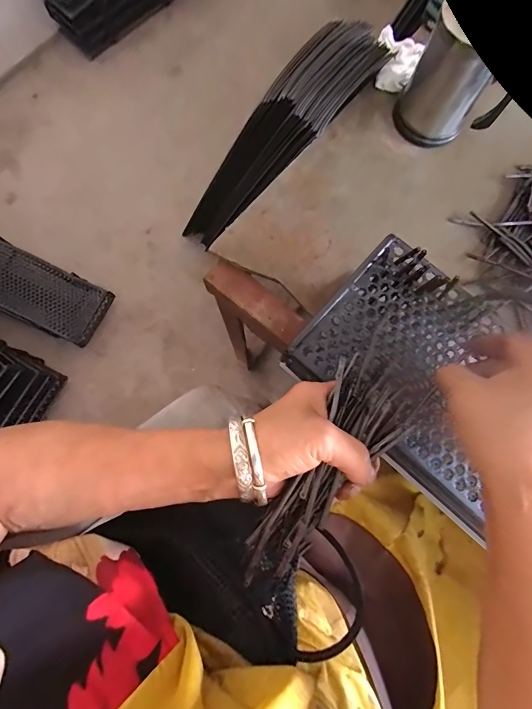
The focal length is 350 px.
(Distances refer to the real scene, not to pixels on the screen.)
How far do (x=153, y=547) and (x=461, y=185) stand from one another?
19.15 inches

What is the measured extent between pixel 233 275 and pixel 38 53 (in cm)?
109.0

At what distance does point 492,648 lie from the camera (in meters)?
0.205

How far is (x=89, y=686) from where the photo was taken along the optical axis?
0.617 ft

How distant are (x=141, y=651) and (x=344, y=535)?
0.208 metres

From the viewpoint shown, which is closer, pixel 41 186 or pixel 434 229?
pixel 434 229

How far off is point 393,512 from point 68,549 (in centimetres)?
28.2

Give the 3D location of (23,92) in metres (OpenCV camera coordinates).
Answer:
(-0.645, -0.696, 0.934)

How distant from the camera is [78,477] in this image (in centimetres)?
23.2

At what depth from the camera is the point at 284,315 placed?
39.6 cm

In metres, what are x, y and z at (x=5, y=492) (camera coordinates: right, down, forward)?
(-0.170, 0.090, 0.229)

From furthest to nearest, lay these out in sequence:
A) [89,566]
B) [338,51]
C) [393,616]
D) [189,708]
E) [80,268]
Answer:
1. [80,268]
2. [338,51]
3. [393,616]
4. [89,566]
5. [189,708]

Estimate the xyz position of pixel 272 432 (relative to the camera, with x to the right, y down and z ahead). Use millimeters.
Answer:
(4, 49, 220)

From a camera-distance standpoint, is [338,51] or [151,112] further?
[151,112]

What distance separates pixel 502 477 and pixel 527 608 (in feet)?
0.223

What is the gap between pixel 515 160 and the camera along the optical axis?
41.8 cm

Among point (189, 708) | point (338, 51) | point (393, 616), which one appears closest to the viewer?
point (189, 708)

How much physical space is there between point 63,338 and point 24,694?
787 millimetres

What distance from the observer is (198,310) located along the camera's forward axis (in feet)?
3.033

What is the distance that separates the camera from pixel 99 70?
938mm

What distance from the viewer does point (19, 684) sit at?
6.77 inches

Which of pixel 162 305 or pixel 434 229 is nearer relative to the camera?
pixel 434 229

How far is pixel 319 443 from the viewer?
0.705 ft
